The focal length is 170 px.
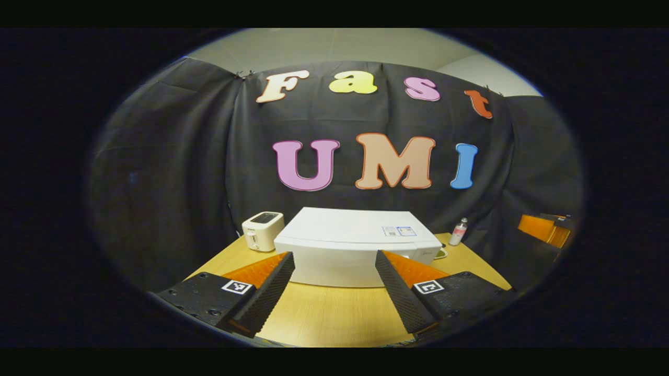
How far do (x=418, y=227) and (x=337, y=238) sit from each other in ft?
0.81

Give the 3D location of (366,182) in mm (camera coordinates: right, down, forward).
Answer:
(140, -41, 707)

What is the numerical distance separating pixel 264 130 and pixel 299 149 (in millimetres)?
227

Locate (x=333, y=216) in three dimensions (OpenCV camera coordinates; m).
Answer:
(-0.003, 0.094, 0.534)

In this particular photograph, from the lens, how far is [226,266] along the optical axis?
0.47 meters

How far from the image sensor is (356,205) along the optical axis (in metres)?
0.74

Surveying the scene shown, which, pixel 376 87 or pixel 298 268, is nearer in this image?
pixel 298 268

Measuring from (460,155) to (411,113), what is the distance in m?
0.32

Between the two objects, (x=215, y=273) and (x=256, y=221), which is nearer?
(x=215, y=273)

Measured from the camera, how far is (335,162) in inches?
27.91

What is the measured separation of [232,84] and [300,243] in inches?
39.27

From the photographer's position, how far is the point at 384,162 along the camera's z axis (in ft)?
2.25

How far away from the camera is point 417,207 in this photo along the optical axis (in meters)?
0.71

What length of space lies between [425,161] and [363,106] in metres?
0.40

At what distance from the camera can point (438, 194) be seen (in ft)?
2.19

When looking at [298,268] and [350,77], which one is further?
[350,77]

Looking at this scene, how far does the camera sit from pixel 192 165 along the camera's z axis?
20.69 inches

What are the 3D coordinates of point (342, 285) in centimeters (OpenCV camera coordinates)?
(2.2, 29.4, 38.8)

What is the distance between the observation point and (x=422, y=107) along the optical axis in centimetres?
60.2

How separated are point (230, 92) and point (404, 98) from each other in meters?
0.92

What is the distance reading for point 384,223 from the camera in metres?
0.47
